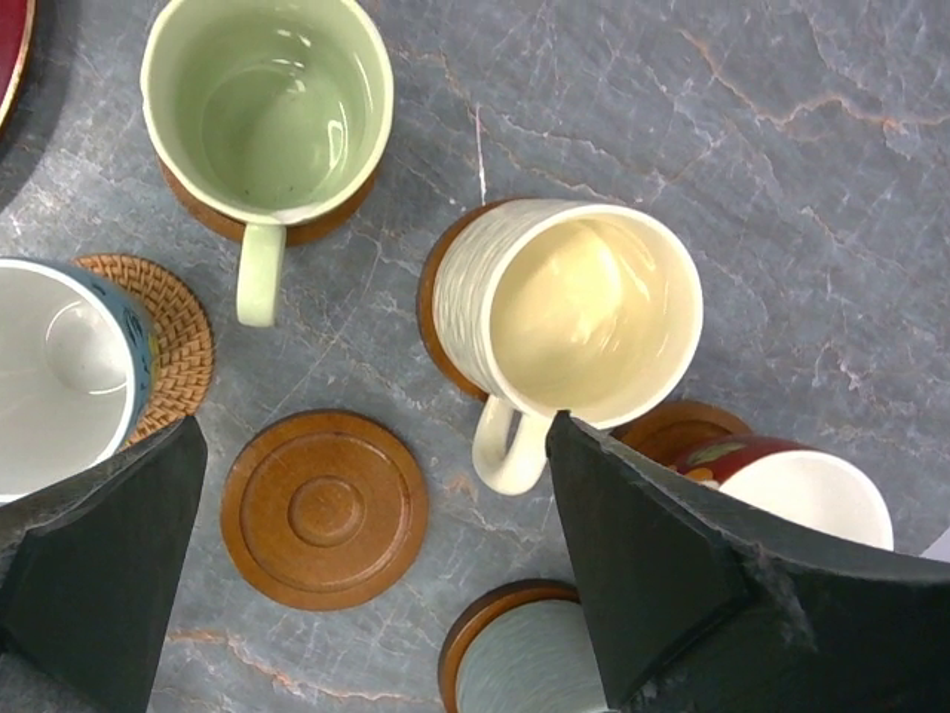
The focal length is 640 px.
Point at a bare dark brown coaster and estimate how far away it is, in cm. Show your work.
Position in the image: (327, 501)
Edge pixels: (221, 510), (426, 510)
Span in the image = 426 - 221 = 205 px
True span ~ 10.7 cm
Distance = focal length * true span / span in the image = 640 * 10.7 / 205 = 33.4 cm
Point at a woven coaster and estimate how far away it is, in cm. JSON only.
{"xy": [183, 327], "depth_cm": 31.8}
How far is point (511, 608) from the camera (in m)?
0.357
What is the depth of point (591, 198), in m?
0.342
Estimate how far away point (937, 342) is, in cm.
38.6
